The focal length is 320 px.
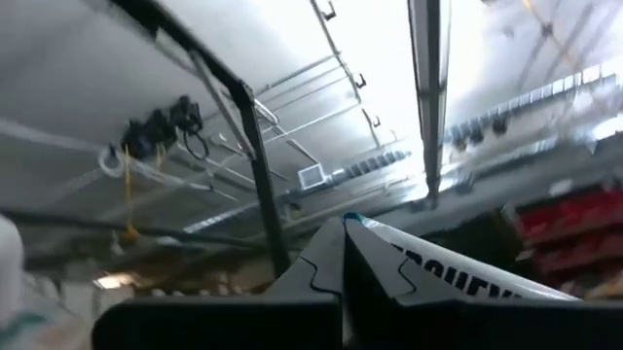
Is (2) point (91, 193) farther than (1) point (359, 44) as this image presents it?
Yes

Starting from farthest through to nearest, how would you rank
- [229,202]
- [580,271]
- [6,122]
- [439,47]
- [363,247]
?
[229,202], [580,271], [6,122], [439,47], [363,247]

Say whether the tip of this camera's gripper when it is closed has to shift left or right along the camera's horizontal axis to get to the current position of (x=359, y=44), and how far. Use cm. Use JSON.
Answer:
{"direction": "right", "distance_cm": 37.1}

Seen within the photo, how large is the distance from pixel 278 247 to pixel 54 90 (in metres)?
2.50

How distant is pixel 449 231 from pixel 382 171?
1.19 metres

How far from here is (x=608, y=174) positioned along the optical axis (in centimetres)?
346.2

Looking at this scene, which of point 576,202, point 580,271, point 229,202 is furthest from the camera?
point 229,202

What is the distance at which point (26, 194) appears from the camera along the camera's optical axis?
3172 mm

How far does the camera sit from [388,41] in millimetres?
2501

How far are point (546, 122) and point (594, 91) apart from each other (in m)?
0.51

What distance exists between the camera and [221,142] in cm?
344.6

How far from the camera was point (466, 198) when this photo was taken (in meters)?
4.23

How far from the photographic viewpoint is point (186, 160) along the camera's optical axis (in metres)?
3.45

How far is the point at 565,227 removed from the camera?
334.0 cm

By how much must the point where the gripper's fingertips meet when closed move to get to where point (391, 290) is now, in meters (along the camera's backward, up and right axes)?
(0.048, -0.003, 0.005)

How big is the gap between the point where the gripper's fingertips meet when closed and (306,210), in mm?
4895

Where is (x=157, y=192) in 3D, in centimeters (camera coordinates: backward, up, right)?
(-377.3, -18.4, -186.2)

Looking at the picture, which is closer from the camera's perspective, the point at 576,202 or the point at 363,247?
the point at 363,247

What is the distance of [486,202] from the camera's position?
405.5 centimetres

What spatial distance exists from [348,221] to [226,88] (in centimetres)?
87.1

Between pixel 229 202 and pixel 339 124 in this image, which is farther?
pixel 229 202

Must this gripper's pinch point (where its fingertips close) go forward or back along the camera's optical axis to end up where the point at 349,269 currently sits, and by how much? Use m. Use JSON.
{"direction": "back", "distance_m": 0.022}

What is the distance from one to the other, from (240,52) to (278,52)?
30.0 centimetres

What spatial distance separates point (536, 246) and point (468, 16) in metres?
2.63

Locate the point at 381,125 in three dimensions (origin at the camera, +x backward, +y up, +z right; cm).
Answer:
(-362.4, 59.7, 79.7)

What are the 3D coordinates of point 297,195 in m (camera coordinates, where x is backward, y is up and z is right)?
(-4.756, -0.274, -0.218)

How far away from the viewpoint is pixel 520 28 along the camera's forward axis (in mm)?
2441
